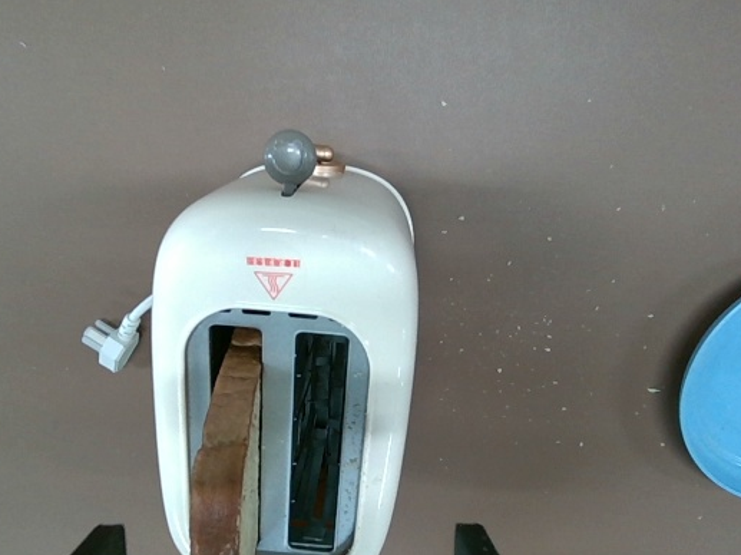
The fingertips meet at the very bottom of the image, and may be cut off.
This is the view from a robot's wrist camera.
Is the blue plate at pixel 731,385 further left than the gripper is?
A) Yes B) No
Answer:
B
Is the bread slice at pixel 225,471 further left than the gripper is?
A) Yes B) No
Answer:
A
What's the approach distance from the fingertips to the bread slice at pixel 225,471?
A) 9 centimeters B) 5 centimeters
Answer:
B
How much more forward travel do the fingers need to be level with the blue plate at pixel 731,385?
A) 24 centimeters B) 88 centimeters C) 46 centimeters
Answer:
A
